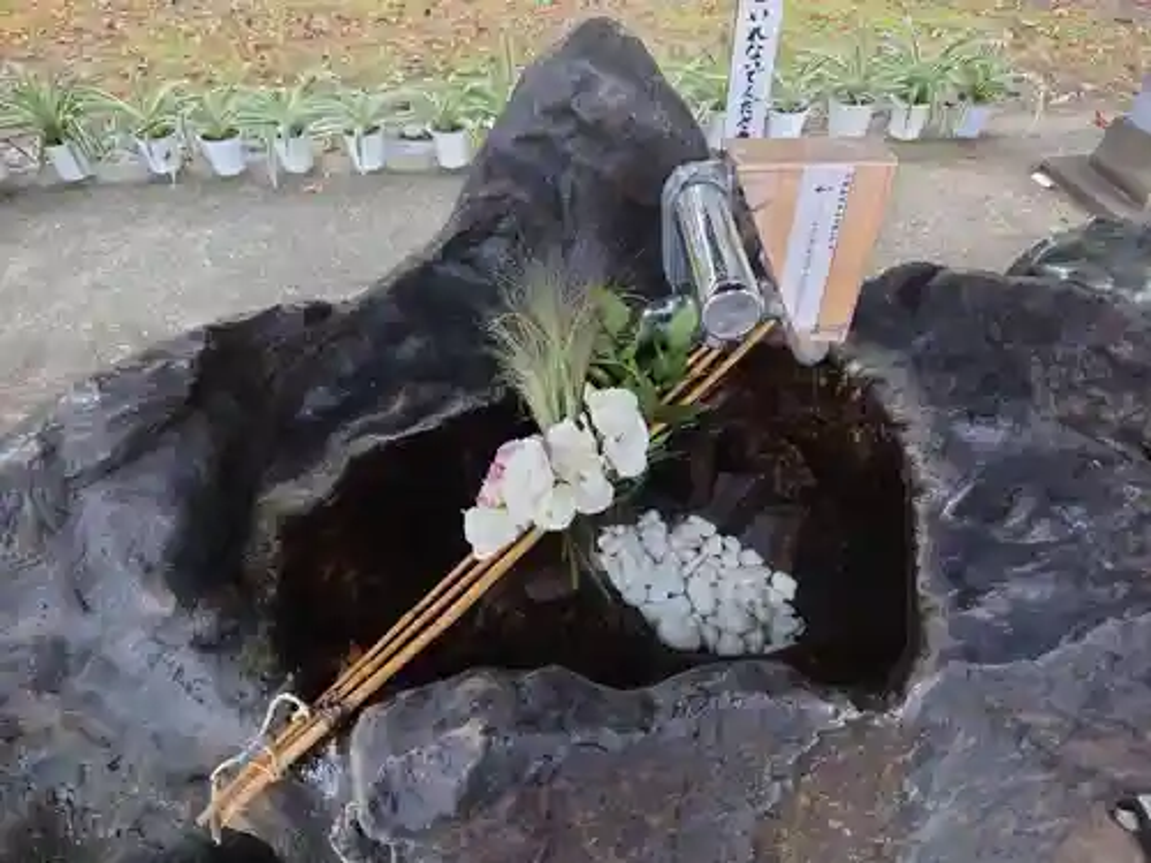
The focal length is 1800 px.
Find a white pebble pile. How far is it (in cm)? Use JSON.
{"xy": [700, 587], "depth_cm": 255.8}
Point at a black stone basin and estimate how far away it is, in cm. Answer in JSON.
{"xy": [719, 472], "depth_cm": 268.6}
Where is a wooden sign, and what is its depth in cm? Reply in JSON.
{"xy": [816, 222], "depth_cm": 248.3}
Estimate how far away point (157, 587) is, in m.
2.24
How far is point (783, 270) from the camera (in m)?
2.52
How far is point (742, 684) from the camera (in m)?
2.17
